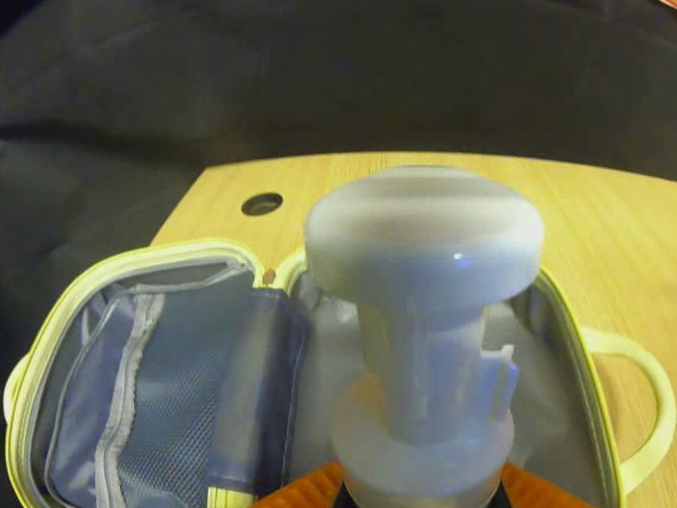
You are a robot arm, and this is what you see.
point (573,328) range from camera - 18.2 cm
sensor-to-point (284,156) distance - 57.0 cm
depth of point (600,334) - 20.0 cm
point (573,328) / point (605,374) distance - 9.0 cm
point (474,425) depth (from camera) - 8.0 cm
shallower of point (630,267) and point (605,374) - point (605,374)
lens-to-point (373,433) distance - 8.5 cm
